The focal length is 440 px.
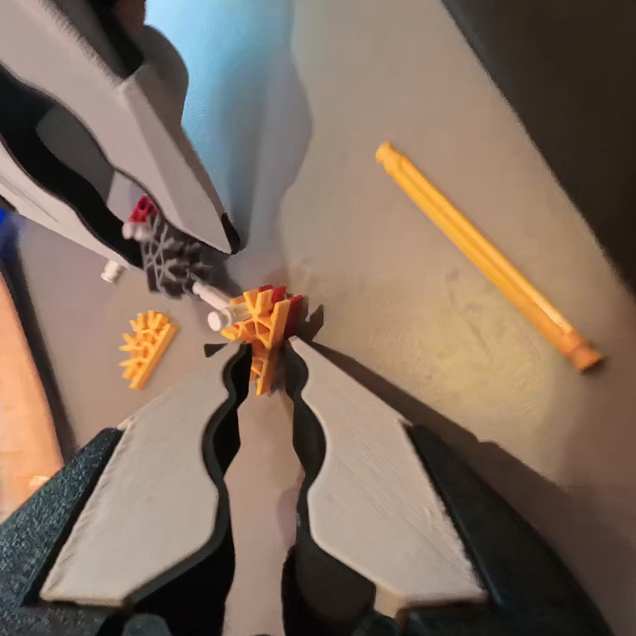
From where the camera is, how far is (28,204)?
0.160 meters

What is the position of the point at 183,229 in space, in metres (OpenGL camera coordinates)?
(-0.049, 0.030, -0.159)

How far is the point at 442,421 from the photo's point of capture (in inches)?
4.99

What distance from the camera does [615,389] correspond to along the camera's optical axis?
10.9cm

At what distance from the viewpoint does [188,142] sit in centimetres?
15.1

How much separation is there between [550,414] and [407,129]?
95 millimetres

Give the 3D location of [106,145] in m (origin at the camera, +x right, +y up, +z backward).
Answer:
(-0.067, 0.052, -0.141)

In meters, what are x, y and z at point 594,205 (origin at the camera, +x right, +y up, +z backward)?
(0.062, 0.024, -0.113)

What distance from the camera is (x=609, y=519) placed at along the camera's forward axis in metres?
0.103

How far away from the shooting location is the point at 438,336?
13.3 centimetres

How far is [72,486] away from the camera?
2.83 inches

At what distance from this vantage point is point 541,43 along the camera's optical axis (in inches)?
4.71

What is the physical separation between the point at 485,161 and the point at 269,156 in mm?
80

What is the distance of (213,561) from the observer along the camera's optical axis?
2.47 inches
